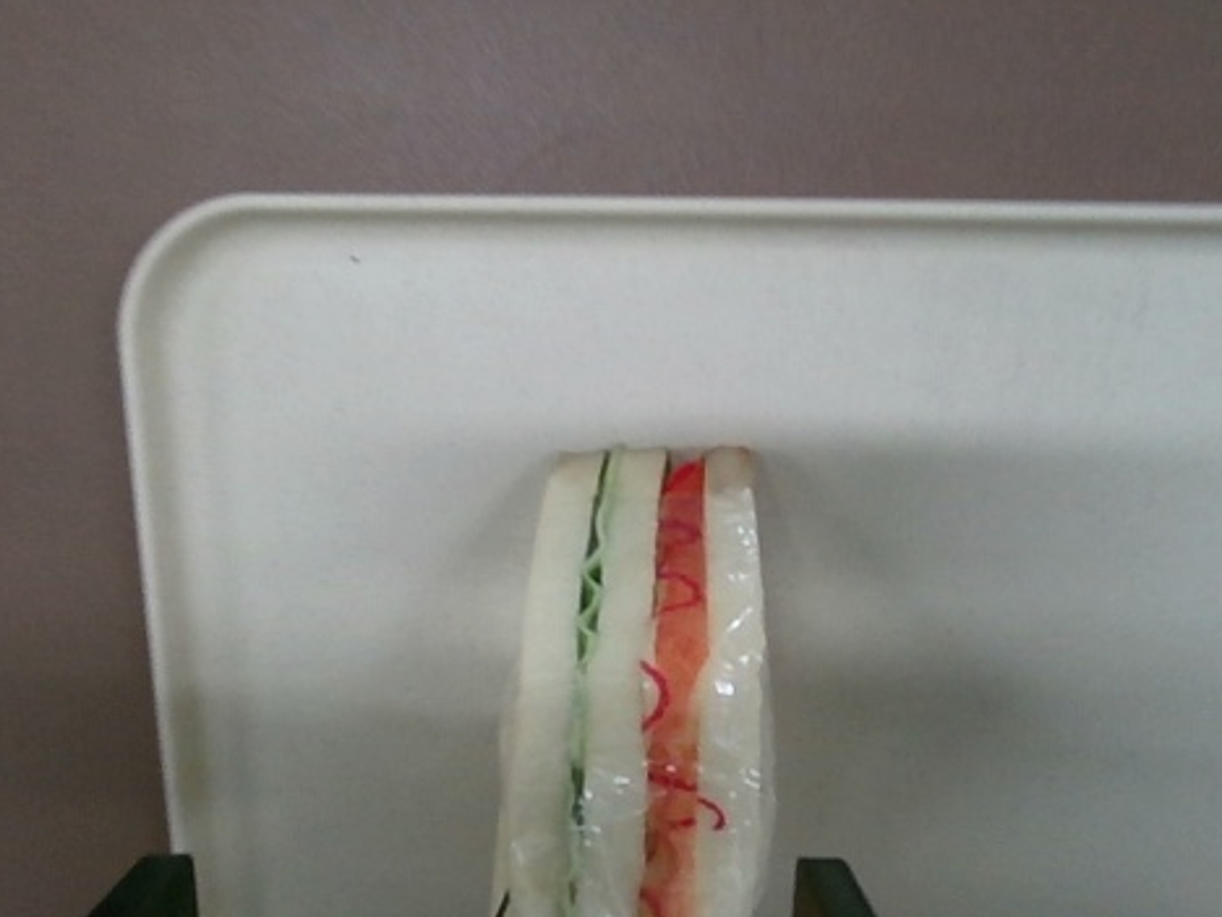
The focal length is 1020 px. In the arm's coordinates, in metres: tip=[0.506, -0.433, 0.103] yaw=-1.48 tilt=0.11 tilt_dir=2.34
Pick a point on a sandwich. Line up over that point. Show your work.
Sandwich: pixel (638, 798)
Where the gripper would land: (519, 814)
Gap right in the image ≈ 0.021 m
Gap up in the image ≈ 0.003 m
Image right, in the arm's axes = (cos(yaw), sin(yaw)) = (cos(-1.48), sin(-1.48)) = (0.091, -0.996)
Image up, in the arm's axes = (-sin(yaw), cos(yaw)) = (0.996, 0.091)
Move = gap right × image right + gap up × image up = 0.021 × (0.091, -0.996) + 0.003 × (0.996, 0.091) = (0.005, -0.021) m
Goal = tip + move = (0.506, -0.433) + (0.005, -0.021) = (0.511, -0.454) m
Length of the move = √(0.005² + (-0.021)²) = 0.022 m
Lined up before moving (within 0.02 m)? 0.022 ≥ 0.02, so no
